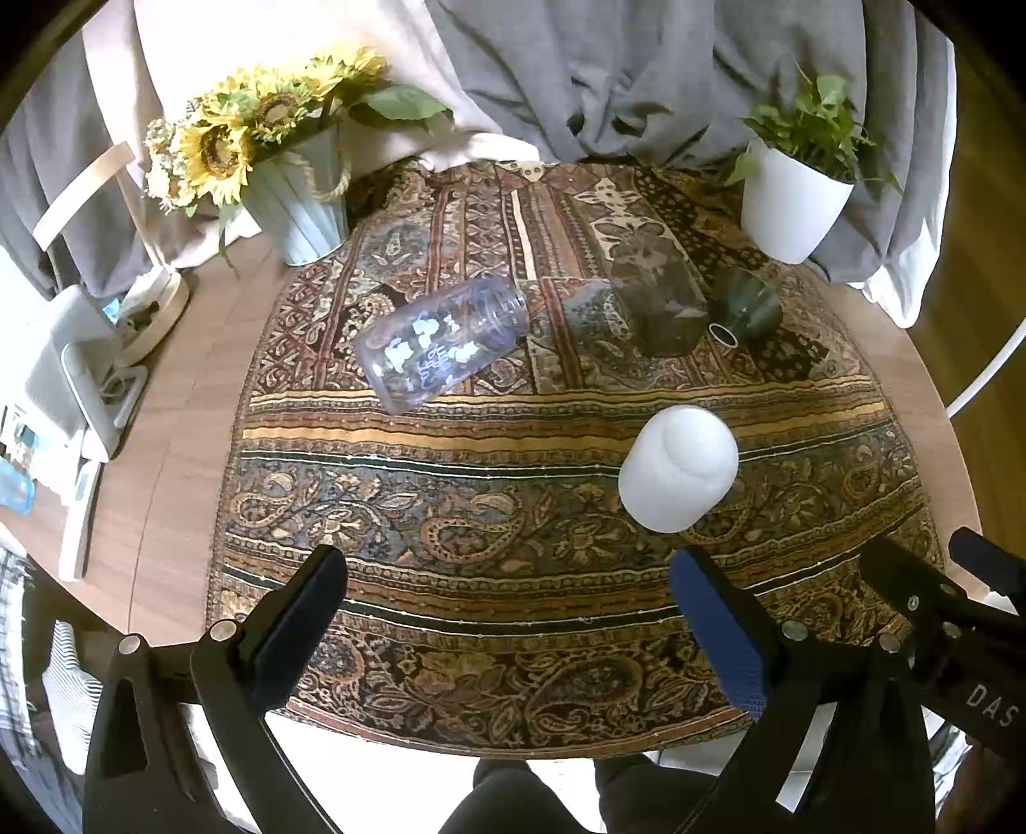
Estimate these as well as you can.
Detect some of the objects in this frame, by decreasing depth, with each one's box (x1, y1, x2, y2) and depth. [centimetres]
1. white plant pot: [741, 138, 854, 264]; 32.1 cm
2. dark transparent cup: [610, 233, 708, 357]; 27.0 cm
3. dark transparent cup: [353, 276, 528, 414]; 25.4 cm
4. patterned rug: [208, 163, 941, 757]; 22.9 cm
5. white cup: [618, 405, 739, 533]; 19.9 cm

